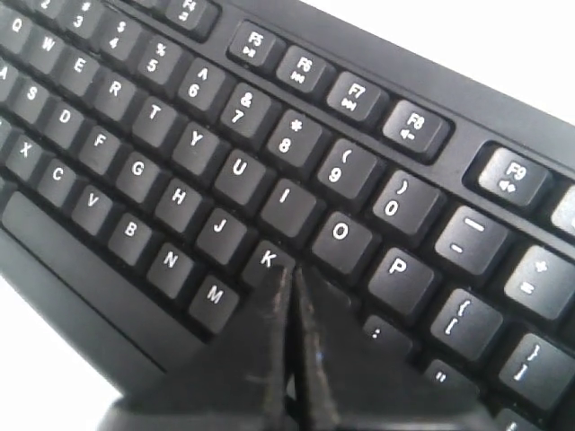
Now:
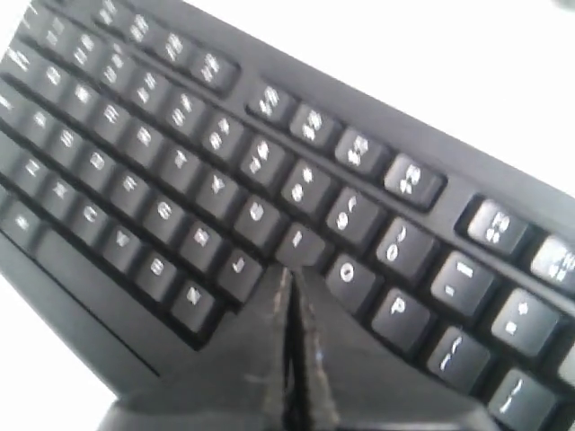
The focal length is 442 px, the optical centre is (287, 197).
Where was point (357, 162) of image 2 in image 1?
[352, 109]
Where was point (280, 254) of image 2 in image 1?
[267, 213]
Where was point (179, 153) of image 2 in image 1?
[153, 105]
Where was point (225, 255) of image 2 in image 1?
[205, 215]
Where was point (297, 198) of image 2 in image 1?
[285, 151]
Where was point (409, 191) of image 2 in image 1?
[411, 141]
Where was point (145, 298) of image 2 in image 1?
[119, 263]
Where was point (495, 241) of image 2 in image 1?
[510, 192]
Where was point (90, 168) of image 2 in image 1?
[58, 125]
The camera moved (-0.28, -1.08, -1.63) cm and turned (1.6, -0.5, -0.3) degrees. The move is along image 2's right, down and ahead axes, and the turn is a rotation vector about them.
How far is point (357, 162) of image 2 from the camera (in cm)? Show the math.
Match in image 1: (352, 109)
Lens distortion: small
Corrected for the turn = (352, 109) rotated by (-1.6, 0.5, 0.3) degrees = (356, 122)
Shift in y = 122 − 162 = -40 px
Pixels from centre = 122 − 197 = -75 px
Depth = (focal length × move down − pixels from centre × move ahead) ÷ shift = (442 × (-1.08) − (-75) × (-1.63)) ÷ (-40) = (-477.36 − 122.25) ÷ (-40) = -599.61 ÷ (-40) = 15.0 cm
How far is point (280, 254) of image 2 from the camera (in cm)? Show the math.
Match in image 1: (267, 213)
Lens distortion: small
Corrected for the turn = (267, 213) rotated by (-1.6, 0.5, 0.3) degrees = (271, 225)
Shift in y = 225 − 254 = -29 px
Pixels from centre = 225 − 197 = 28 px
Depth = (focal length × move down − pixels from centre × move ahead) ÷ shift = (442 × (-1.08) − 28 × (-1.63)) ÷ (-29) = (-477.36 − (-45.64)) ÷ (-29) = -431.72 ÷ (-29) = 14.9 cm
